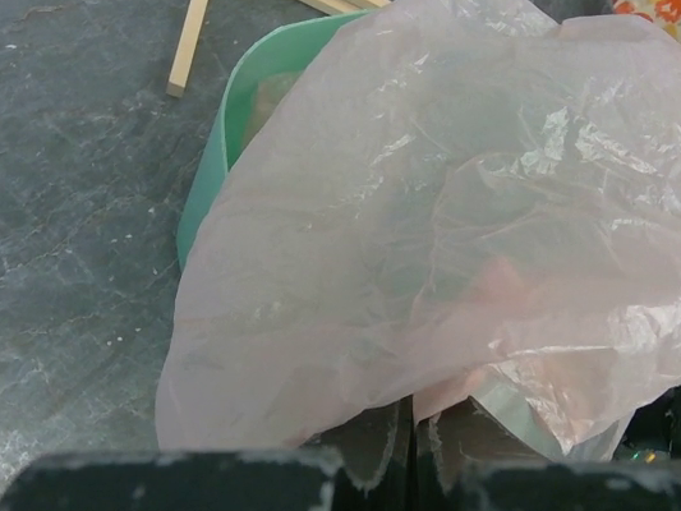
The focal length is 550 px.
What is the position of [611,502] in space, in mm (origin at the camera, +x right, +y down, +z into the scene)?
(15, 14, 29)

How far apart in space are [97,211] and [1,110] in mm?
91

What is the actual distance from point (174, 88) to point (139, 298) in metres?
0.17

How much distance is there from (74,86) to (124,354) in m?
0.20

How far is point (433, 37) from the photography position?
160 mm

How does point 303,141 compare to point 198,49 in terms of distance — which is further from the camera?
point 198,49

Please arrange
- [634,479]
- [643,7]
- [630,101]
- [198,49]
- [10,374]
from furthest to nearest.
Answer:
1. [643,7]
2. [198,49]
3. [10,374]
4. [630,101]
5. [634,479]

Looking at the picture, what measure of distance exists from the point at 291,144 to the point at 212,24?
39.8cm

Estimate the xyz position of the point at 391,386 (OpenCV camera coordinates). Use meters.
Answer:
(0.010, 0.024, 0.101)

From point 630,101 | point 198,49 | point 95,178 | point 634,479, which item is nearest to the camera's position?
point 634,479

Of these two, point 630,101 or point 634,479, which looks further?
point 630,101

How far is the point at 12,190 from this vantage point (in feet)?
1.39

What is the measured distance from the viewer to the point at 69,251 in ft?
1.41

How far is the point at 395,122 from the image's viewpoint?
14.5 cm

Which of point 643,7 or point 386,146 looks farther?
point 643,7

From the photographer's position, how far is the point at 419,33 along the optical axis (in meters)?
0.16

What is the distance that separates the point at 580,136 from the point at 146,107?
1.321 feet

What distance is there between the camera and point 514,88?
142mm

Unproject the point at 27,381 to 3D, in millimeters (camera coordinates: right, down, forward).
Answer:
(-212, 87, 409)

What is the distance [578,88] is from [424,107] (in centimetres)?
4.1

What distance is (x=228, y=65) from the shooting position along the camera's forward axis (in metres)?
0.50

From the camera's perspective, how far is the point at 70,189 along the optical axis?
43.7 cm

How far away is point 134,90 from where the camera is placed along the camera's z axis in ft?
1.52
